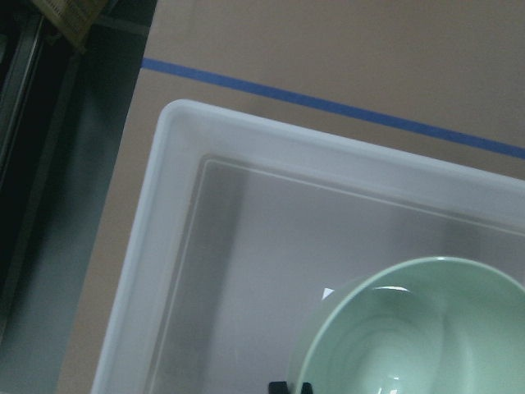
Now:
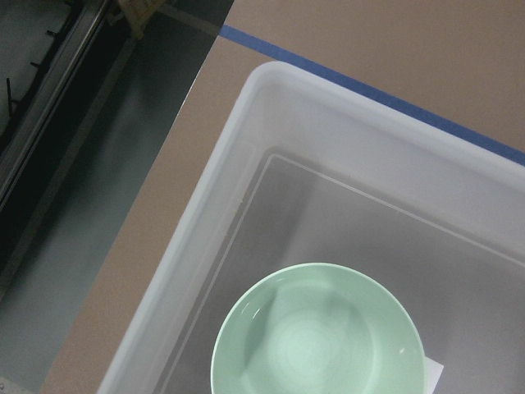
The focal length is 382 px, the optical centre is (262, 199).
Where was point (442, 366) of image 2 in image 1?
hidden
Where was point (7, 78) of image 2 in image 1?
out of view
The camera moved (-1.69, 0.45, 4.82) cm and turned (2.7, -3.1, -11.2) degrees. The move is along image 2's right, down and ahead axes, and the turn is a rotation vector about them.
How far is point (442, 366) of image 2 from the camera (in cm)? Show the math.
Match in image 1: hidden, so can't triangulate
Depth ≈ 25.6 cm
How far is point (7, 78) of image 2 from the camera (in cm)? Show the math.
Match in image 1: out of view, so can't triangulate
Depth ≈ 101.2 cm
